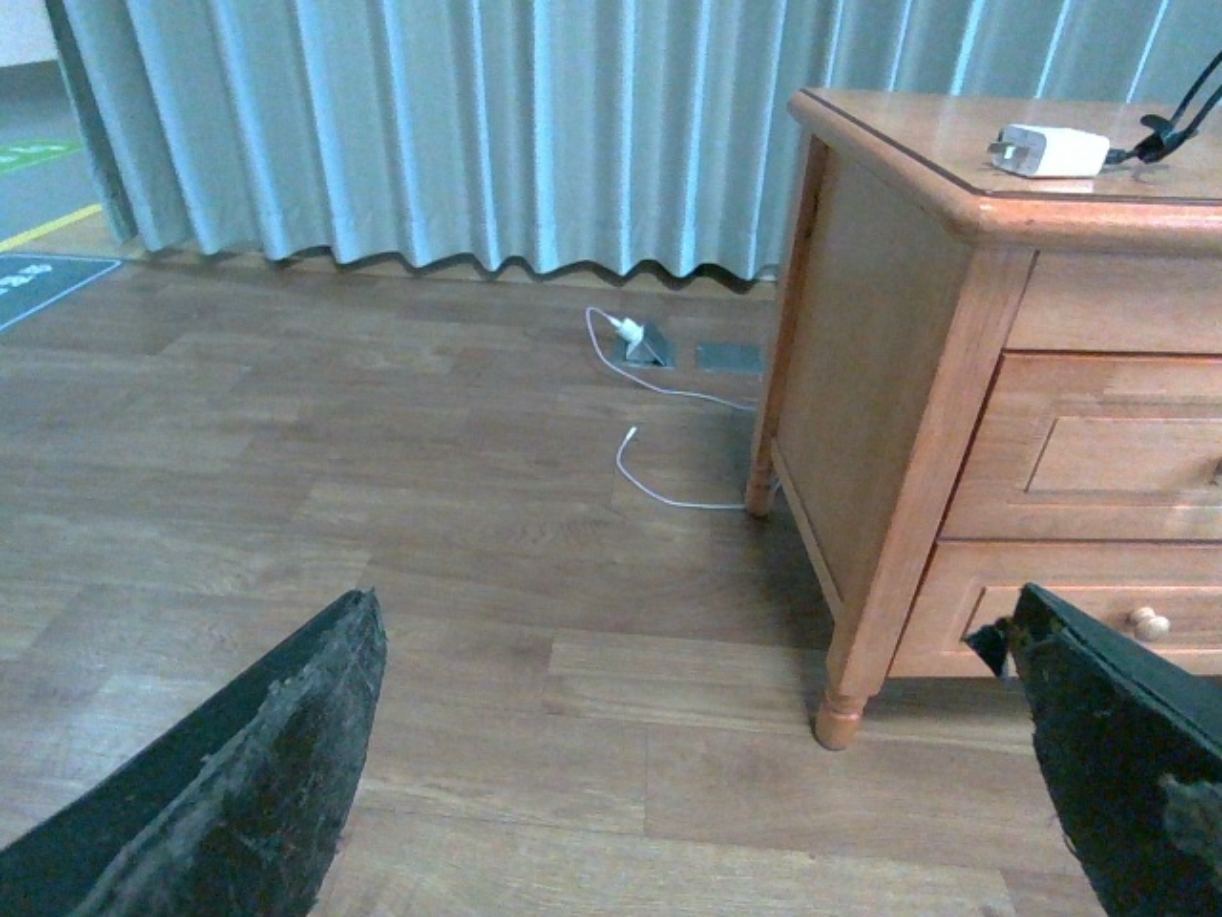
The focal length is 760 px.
> Does the charger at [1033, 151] span less than 11 millimetres in width?
No
> So if the charger at [1033, 151] were to go to where the drawer at [1096, 447] is, what's that move in the camera's left/right, up/down and forward/back?
Right by 88 millimetres / down by 166 millimetres / forward by 81 millimetres
> What should the robot do to move the charger at [1033, 151] to where the round wooden knob at [1148, 621] is? Give the distances along the camera's left/right, up/down and forward/back.
Right by 177 millimetres / down by 299 millimetres / forward by 156 millimetres
